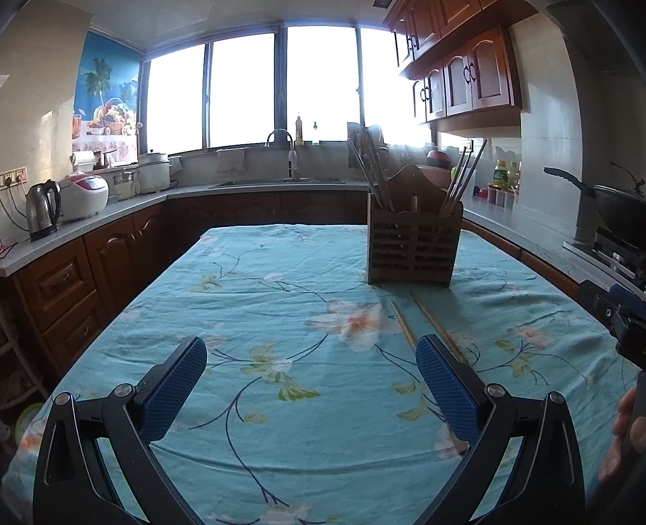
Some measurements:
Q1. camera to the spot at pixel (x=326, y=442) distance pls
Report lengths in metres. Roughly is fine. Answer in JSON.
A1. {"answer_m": 0.15}

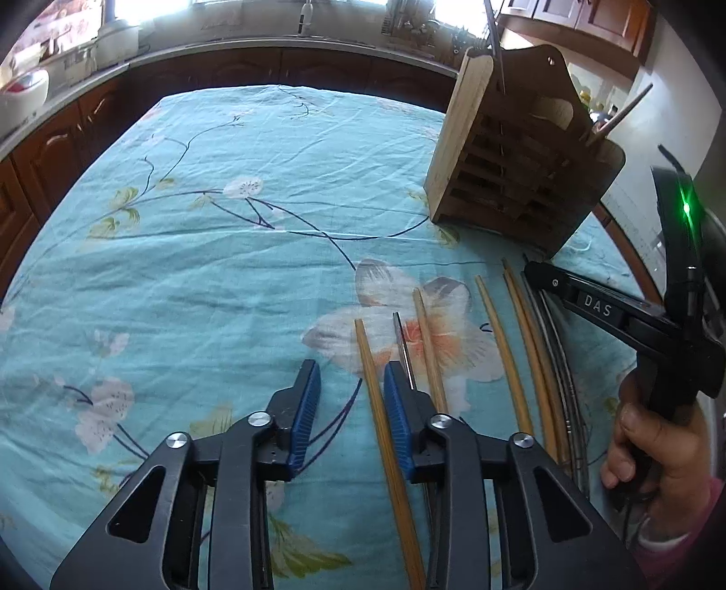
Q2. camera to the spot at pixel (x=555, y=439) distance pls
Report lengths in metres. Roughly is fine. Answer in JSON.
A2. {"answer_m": 0.12}

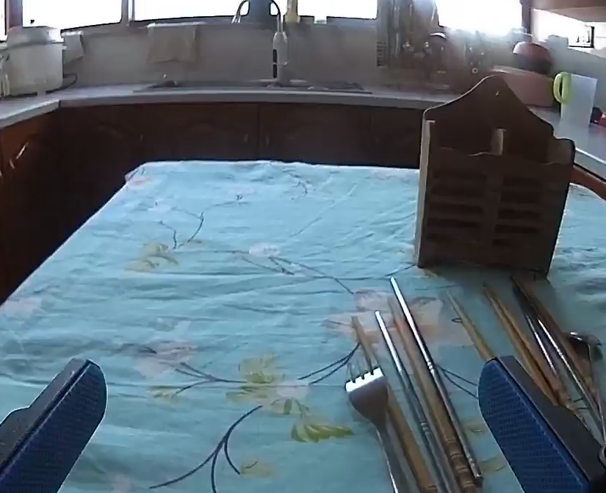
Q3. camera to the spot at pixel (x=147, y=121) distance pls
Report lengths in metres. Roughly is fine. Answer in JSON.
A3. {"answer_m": 1.40}

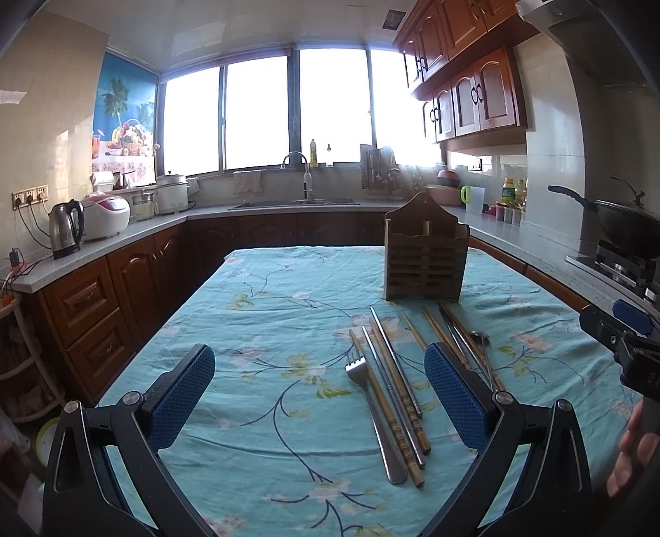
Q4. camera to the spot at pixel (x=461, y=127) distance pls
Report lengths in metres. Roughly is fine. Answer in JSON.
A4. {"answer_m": 1.16}

